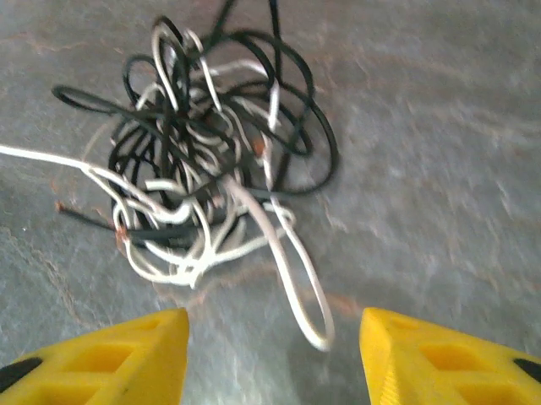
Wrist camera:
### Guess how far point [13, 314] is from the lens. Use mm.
188 mm.

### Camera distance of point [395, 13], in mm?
162 mm.

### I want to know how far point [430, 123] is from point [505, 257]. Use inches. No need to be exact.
2 in.

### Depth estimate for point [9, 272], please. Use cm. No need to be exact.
20 cm.

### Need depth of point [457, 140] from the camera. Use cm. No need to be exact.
13 cm.

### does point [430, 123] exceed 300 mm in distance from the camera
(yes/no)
No.

